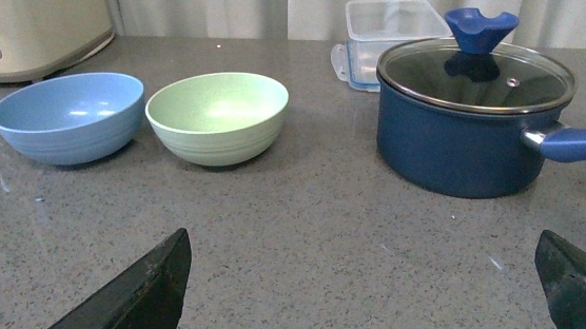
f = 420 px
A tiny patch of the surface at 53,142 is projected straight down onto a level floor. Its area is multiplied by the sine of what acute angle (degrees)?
14 deg.

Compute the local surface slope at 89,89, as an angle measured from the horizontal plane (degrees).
63 deg.

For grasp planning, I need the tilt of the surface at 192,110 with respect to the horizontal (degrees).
61 deg.

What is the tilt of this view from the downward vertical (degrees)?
57 deg.

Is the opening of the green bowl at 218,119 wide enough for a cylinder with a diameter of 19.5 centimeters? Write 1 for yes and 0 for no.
0

